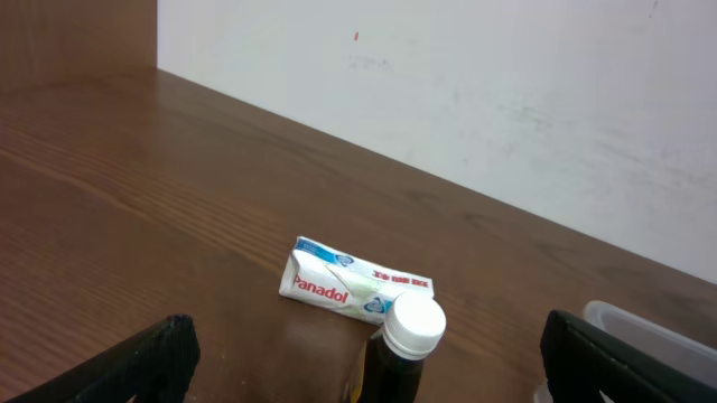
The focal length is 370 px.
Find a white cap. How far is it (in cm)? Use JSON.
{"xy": [415, 325], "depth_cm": 18.3}
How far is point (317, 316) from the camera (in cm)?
31.0
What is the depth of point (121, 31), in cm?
59.2
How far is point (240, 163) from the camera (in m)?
0.481
